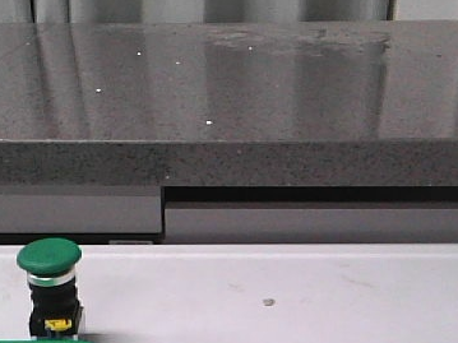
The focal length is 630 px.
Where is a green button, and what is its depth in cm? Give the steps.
Location: (47, 256)
Edges: (17, 257), (79, 257)
Size in the image = 79 − 17 = 62 px
True size ≈ 3.7 cm
Distance = focal length × true size / size in the image = 630 × 3.7 / 62 = 37.6 cm
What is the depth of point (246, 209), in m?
0.550
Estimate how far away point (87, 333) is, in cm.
44.2
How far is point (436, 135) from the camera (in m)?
0.507
